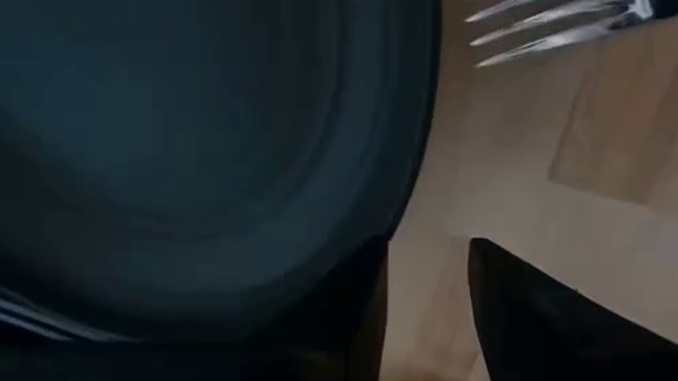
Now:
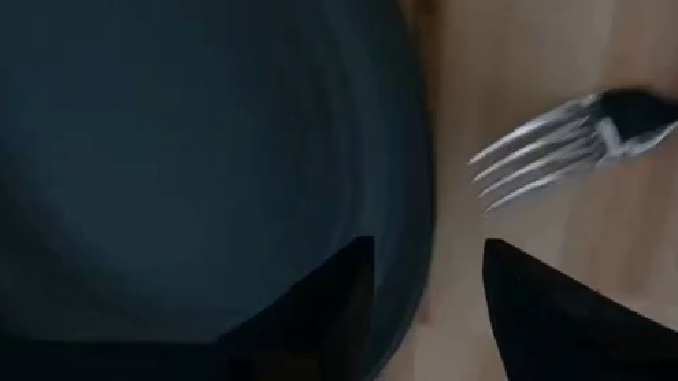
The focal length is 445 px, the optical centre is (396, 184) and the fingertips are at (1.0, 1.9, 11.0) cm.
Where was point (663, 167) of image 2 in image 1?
out of view
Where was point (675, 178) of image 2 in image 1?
out of view
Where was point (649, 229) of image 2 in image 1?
[671, 118]
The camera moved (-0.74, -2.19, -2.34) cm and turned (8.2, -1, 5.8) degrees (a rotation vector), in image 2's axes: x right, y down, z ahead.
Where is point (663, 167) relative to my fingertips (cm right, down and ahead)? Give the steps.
Match in image 1: out of view, so can't triangulate
Depth by eye: about 12.9 cm
Right of the camera = (x - centre x) * depth / focal length = (663 - 396) * 12.9 / 445 = 7.7 cm
Down from the camera = (y - centre y) * depth / focal length = (167 - 184) * 12.9 / 445 = -0.5 cm
From the fingertips = (right, down, depth) - fingertips = (7.7, -0.5, 12.9) - (1.0, 1.9, 11.0) = (6.7, -2.4, 1.9) cm
Would closing now pinch that exact spot? no
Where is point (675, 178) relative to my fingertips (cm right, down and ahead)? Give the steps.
Match in image 1: out of view, so can't triangulate
Depth by eye: about 12.9 cm
Right of the camera = (x - centre x) * depth / focal length = (675 - 396) * 12.9 / 445 = 8.1 cm
Down from the camera = (y - centre y) * depth / focal length = (178 - 184) * 12.9 / 445 = -0.2 cm
From the fingertips = (right, down, depth) - fingertips = (8.1, -0.2, 12.9) - (1.0, 1.9, 11.0) = (7.1, -2.1, 1.9) cm
Would closing now pinch that exact spot? no
